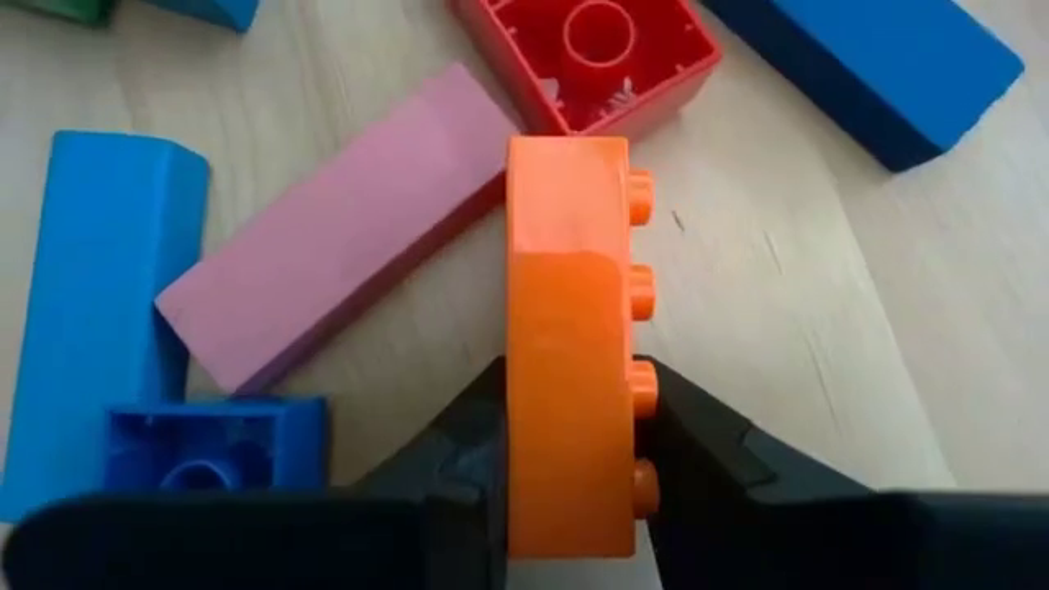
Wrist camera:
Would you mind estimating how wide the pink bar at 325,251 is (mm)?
26 mm
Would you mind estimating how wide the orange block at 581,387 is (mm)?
18 mm
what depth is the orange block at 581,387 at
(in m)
0.080 m
